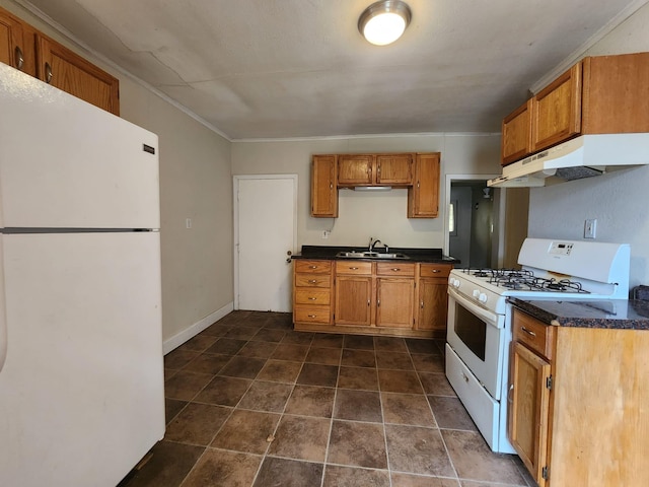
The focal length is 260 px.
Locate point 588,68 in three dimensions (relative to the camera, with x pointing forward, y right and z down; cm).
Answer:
(132, 136, -90)

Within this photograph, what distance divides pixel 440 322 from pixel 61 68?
3578 millimetres

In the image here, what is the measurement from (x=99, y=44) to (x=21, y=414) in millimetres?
2191

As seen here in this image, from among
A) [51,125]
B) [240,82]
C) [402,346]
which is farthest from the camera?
[402,346]

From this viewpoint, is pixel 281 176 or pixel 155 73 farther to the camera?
pixel 281 176

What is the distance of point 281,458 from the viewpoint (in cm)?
141

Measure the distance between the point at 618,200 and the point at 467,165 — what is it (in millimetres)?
1986

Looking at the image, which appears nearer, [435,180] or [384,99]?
[384,99]

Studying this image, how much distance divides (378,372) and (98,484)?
72.7 inches

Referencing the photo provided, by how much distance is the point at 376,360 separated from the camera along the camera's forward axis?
8.07 ft

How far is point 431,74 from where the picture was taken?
80.5 inches

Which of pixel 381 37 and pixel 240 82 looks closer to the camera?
pixel 381 37

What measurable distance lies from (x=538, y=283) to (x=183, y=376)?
108 inches

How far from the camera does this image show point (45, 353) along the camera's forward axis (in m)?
0.85

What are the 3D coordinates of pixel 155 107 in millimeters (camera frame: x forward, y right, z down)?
(2352, -1544, -1247)

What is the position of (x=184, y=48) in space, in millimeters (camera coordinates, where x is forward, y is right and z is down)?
(1772, -968, -1346)

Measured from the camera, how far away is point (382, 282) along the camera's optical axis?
2979 mm

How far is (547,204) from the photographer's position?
6.62 feet

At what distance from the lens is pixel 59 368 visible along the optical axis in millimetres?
885

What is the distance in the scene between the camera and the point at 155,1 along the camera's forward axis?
1389 millimetres

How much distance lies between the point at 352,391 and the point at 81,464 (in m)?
1.56

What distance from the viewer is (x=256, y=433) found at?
1.57 meters

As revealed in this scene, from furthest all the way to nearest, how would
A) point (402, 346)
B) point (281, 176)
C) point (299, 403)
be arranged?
point (281, 176), point (402, 346), point (299, 403)
